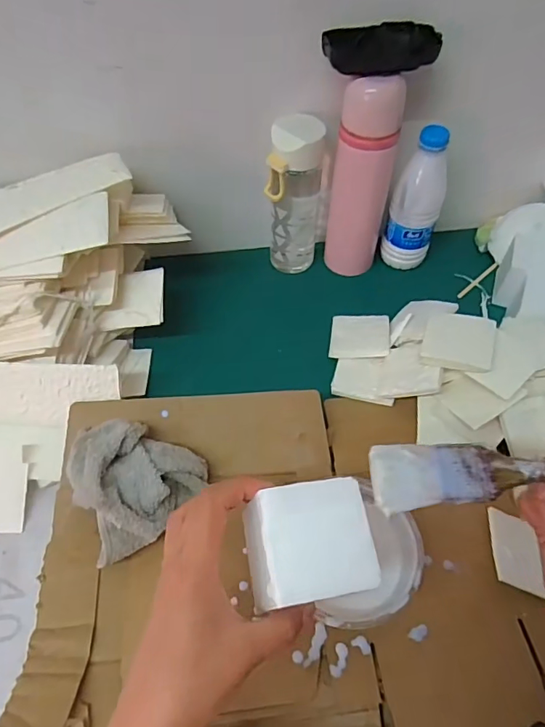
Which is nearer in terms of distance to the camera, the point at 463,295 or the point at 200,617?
the point at 200,617

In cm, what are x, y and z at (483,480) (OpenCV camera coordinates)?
(13.0, 7.2, 30.1)

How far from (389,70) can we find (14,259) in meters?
0.41

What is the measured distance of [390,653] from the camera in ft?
1.27

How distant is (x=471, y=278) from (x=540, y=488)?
39.2cm

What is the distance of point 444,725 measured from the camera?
35.7 cm

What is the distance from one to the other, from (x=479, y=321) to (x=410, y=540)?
245 mm

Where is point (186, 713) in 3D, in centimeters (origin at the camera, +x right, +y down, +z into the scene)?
(-4.4, 17.7, 24.7)

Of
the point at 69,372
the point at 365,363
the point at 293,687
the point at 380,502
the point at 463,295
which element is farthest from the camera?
the point at 463,295

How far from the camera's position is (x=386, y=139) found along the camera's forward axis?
1.682 feet

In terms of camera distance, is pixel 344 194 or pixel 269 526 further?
pixel 344 194

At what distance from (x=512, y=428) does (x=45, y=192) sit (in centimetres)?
52.4

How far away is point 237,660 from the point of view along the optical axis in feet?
0.86

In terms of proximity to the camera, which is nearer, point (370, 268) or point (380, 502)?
point (380, 502)

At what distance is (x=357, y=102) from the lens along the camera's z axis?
490mm

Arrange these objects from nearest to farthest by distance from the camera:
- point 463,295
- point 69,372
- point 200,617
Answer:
point 200,617
point 69,372
point 463,295

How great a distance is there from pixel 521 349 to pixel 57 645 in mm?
498

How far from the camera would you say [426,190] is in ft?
1.87

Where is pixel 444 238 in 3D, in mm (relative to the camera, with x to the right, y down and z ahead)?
(239, -174, 679)

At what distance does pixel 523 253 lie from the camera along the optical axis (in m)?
0.59

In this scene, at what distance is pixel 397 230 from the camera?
613 mm

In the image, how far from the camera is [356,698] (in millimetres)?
366
